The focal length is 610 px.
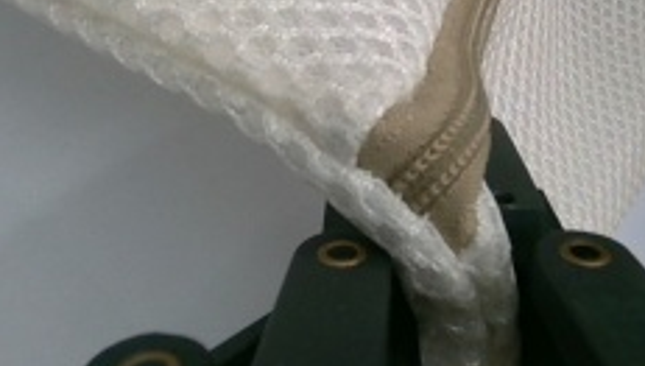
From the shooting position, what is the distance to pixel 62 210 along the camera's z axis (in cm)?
11.1

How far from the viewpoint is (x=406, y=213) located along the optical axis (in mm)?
73

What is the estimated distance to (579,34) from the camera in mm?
152

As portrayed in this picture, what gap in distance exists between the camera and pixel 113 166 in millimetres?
116

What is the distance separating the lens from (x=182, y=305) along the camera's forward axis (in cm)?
11.1

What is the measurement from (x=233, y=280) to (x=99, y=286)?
0.023 m

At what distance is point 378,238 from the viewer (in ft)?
0.241

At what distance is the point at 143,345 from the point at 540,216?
0.158 ft

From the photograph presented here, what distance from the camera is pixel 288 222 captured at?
12.3cm

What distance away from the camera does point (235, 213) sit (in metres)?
0.121

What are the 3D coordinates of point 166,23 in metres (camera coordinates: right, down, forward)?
(-0.020, -0.021, 0.079)

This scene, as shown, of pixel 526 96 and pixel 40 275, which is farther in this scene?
pixel 526 96

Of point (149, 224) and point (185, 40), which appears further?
point (149, 224)

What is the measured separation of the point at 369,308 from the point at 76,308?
63 millimetres

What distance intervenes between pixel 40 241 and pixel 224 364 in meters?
0.059

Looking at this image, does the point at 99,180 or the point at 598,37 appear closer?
the point at 99,180

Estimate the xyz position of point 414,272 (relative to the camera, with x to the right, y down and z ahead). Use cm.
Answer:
(1.1, 1.0, 7.3)

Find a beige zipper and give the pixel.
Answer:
(470, 54)
